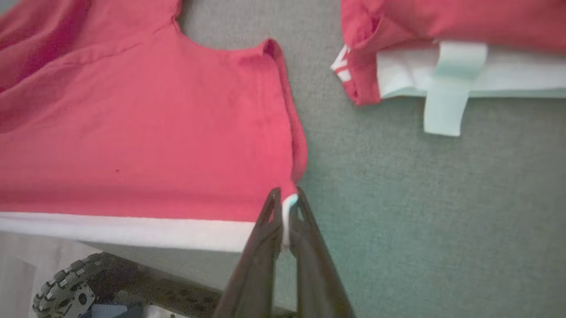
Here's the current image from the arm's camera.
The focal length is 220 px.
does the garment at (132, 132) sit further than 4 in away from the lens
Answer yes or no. Yes
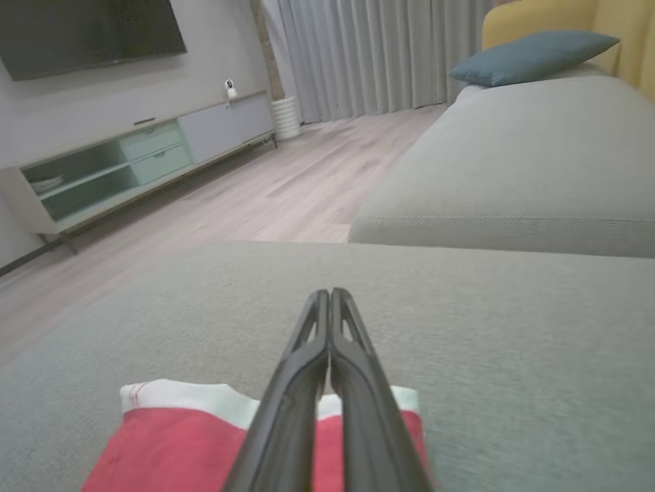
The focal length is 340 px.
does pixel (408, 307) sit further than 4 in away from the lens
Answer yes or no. Yes
